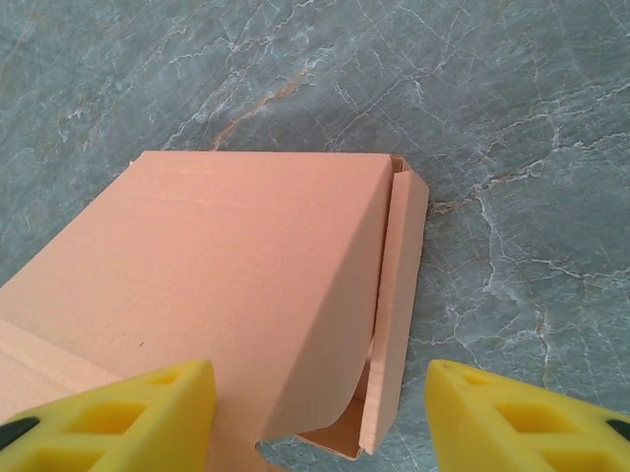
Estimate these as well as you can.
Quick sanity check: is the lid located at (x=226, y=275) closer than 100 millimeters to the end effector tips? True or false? true
